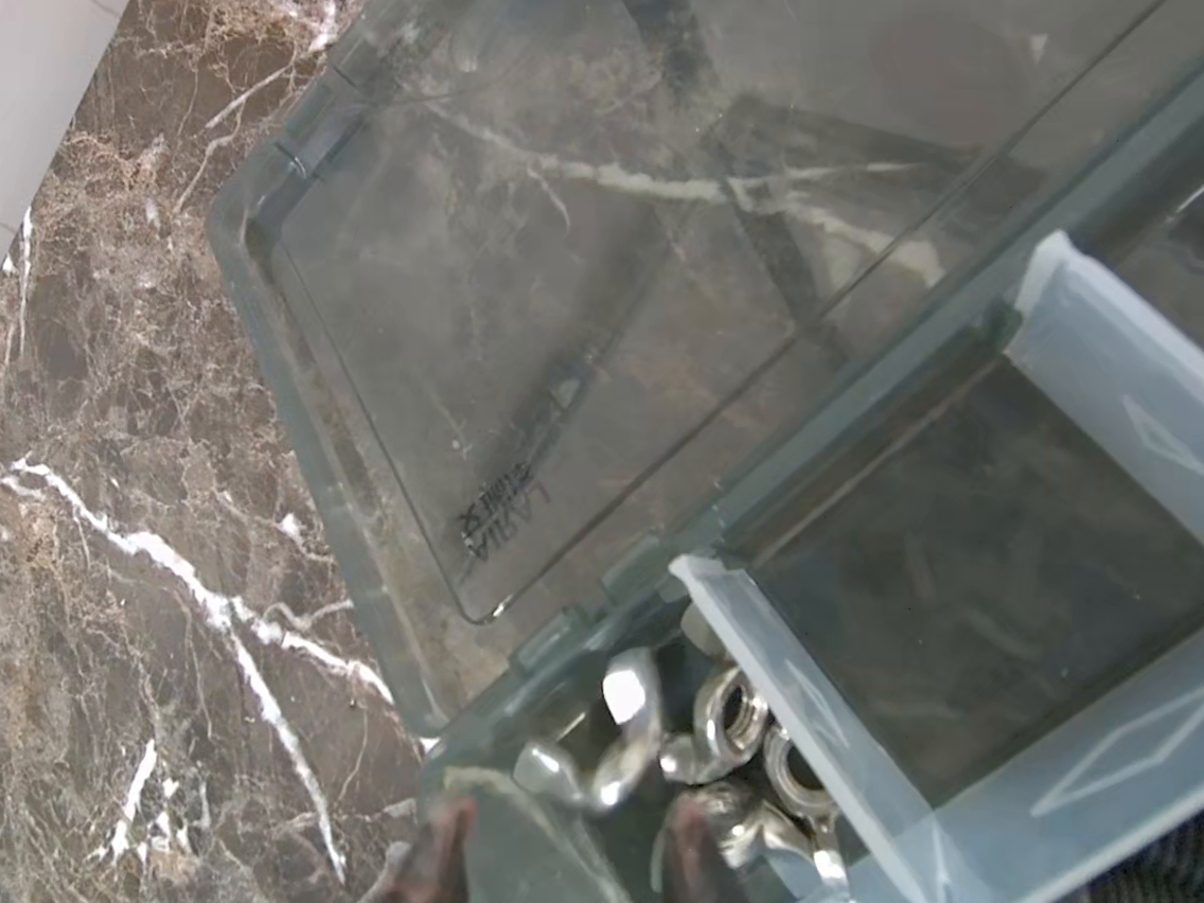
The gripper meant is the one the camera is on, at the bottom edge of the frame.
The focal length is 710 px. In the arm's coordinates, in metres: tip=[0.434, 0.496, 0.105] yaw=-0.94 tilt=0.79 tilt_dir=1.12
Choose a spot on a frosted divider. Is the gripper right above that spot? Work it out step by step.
Frosted divider: at (1140, 434)
Spot straight below the gripper: (698, 763)
Gap right in the image ≈ 0.082 m
Gap up in the image ≈ 0.059 m
Image right, in the arm's axes = (cos(yaw), sin(yaw)) = (cos(-0.94), sin(-0.94)) = (0.590, -0.808)
Image up, in the arm's axes = (-sin(yaw), cos(yaw)) = (0.808, 0.590)
Move = gap right × image right + gap up × image up = 0.082 × (0.590, -0.808) + 0.059 × (0.808, 0.590) = (0.096, -0.031) m
New position = tip + move = (0.434, 0.496) + (0.096, -0.031) = (0.530, 0.465) m
Length of the move = √(0.096² + (-0.031)²) = 0.101 m
Lined up (within 0.02 m)? 0.101 ≥ 0.02, so no
